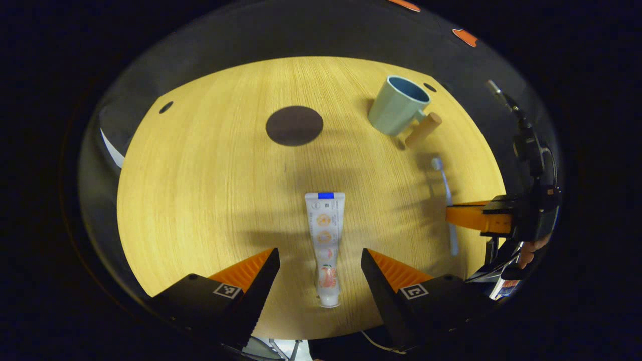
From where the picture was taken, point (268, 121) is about 20.9 centimeters away.
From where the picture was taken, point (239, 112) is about 21.1 centimeters away.
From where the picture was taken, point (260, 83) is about 23.5 centimeters away.
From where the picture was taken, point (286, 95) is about 22.8 centimeters away.
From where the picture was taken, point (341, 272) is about 15.7 centimeters away.
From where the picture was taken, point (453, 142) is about 23.2 centimeters away.
